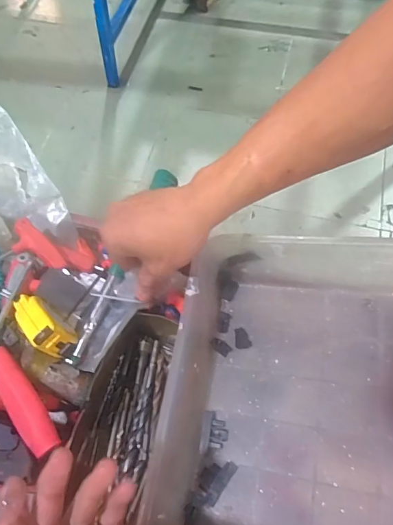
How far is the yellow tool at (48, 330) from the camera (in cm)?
42.9
